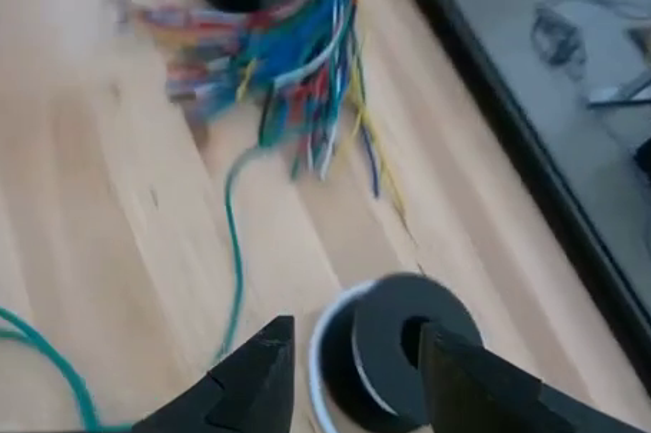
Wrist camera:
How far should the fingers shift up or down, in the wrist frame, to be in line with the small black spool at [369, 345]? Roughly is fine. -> 4 cm down
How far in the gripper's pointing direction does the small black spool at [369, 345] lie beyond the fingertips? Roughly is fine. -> approx. 7 cm
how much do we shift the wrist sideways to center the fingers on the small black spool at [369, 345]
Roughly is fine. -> 1 cm right
